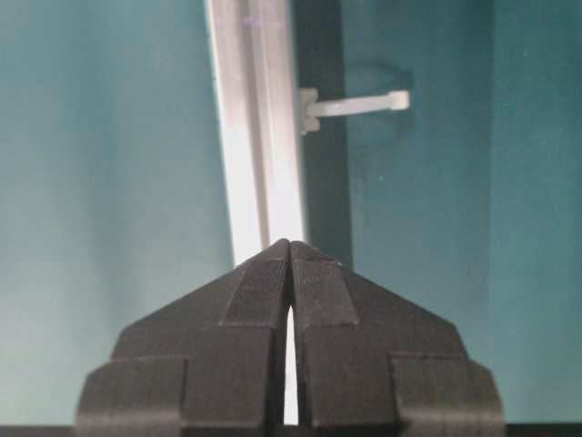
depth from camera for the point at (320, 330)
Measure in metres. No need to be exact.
0.09 m, roughly.

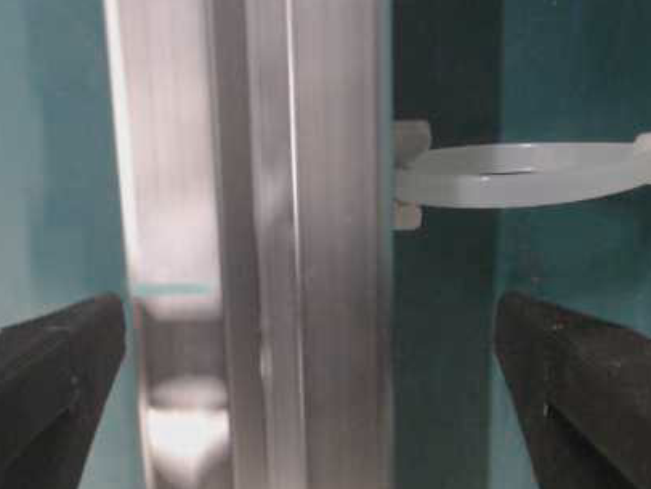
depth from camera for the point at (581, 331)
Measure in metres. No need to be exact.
0.13 m, roughly.

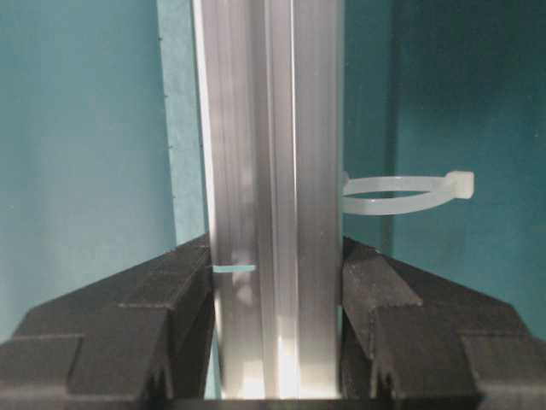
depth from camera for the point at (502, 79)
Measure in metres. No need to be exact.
0.21 m, roughly.

